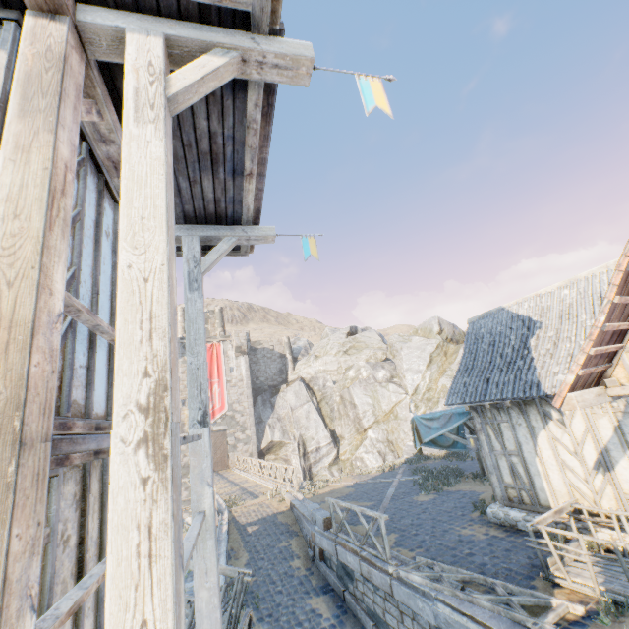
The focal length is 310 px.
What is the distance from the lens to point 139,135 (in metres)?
2.03

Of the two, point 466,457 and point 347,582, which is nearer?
point 347,582

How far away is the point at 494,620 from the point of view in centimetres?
520

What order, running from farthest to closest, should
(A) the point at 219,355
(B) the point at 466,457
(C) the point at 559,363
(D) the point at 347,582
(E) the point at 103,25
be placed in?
(A) the point at 219,355, (B) the point at 466,457, (D) the point at 347,582, (C) the point at 559,363, (E) the point at 103,25

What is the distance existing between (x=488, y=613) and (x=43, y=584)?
22.0 feet

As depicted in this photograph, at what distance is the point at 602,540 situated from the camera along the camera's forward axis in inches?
211

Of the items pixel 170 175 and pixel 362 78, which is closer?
pixel 170 175

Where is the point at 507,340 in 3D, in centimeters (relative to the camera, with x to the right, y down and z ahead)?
(627, 84, 1020)

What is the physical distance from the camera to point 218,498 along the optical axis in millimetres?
18438

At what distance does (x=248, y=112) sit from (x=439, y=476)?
16712mm

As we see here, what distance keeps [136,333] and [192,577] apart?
10.9 m

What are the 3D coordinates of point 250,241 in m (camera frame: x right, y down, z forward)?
(-1.08, -1.22, 5.26)

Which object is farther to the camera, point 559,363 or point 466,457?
point 466,457

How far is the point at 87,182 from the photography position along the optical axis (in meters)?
3.29

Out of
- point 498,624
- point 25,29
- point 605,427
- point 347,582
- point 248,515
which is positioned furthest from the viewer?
point 248,515

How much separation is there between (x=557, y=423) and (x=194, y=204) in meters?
9.68

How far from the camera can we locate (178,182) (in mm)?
4090

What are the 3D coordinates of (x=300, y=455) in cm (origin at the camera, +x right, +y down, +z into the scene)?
(-153, 1512, 3372)

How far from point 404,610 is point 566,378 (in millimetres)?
6296

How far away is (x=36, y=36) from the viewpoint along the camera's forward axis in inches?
82.4

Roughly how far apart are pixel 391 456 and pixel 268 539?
1935cm

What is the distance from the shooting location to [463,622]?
5465 millimetres

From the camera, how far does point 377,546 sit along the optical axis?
316 inches
